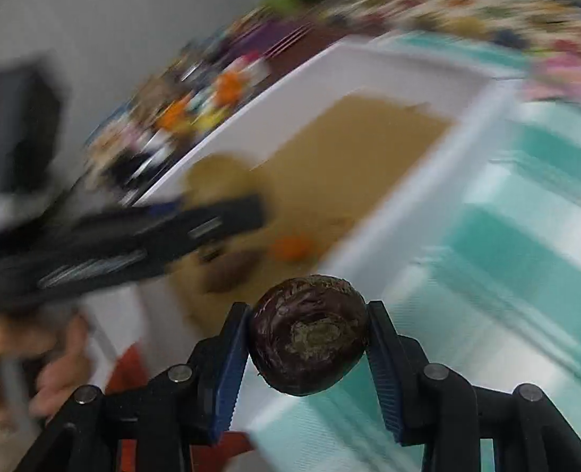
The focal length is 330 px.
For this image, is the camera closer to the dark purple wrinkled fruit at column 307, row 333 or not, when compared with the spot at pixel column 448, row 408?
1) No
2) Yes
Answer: 1)
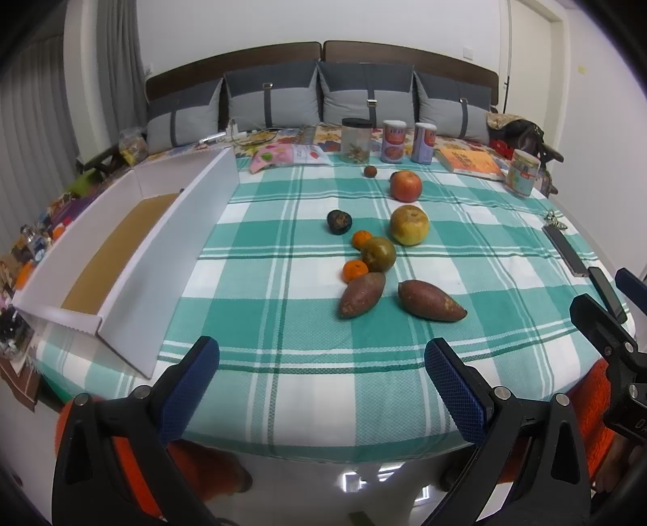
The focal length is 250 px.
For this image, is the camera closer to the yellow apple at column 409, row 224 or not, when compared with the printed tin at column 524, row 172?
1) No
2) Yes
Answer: 2)
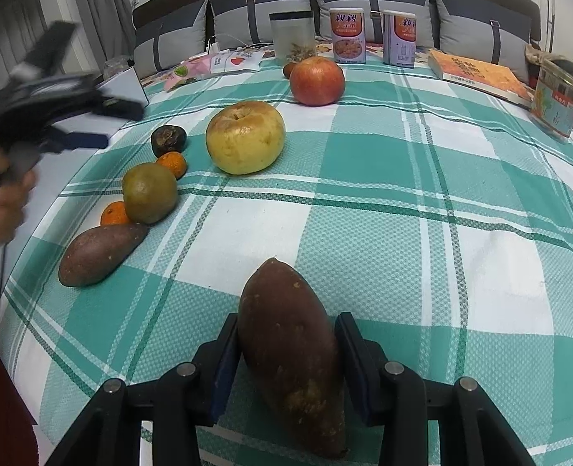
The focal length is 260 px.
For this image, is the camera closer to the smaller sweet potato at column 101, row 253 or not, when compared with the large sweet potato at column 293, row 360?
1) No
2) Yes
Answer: 1)
